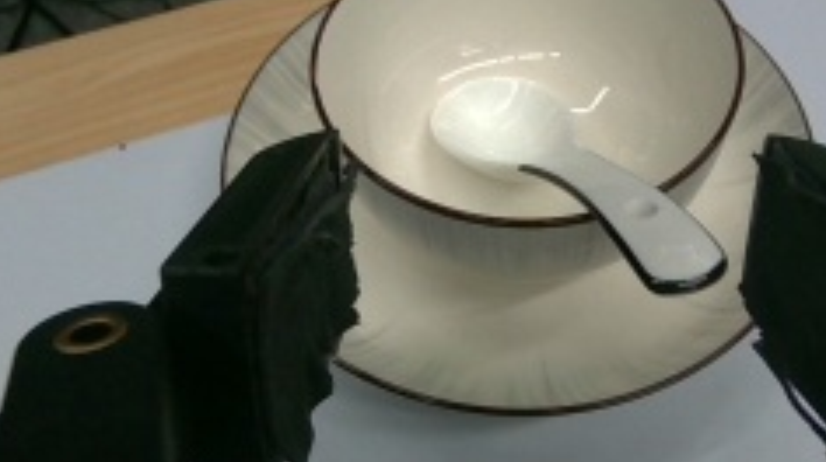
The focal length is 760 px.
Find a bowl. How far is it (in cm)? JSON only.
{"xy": [554, 1], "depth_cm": 24.3}
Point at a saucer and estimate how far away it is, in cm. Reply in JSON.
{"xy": [477, 341], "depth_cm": 20.9}
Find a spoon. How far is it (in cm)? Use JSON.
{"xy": [498, 120], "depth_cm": 24.1}
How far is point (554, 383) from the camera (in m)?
0.194
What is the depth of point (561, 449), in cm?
20.8
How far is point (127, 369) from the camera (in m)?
0.064
